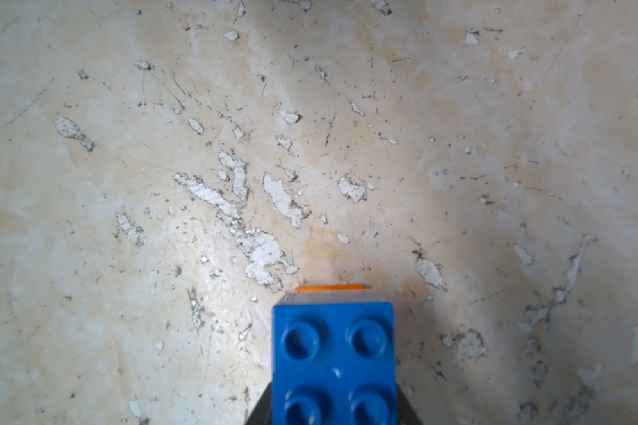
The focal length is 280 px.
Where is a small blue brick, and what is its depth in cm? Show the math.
Pixel: (333, 333)
Edges: (272, 368), (394, 363)
Apparent size = sqrt((394 - 272)**2 + (368 - 363)**2) = 122 px
Physical size ~ 3.0 cm
Depth = focal length * physical size / apparent size = 280 * 3.0 / 122 = 6.9 cm
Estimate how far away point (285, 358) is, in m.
0.068
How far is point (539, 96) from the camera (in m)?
0.141
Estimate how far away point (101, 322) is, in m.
0.136
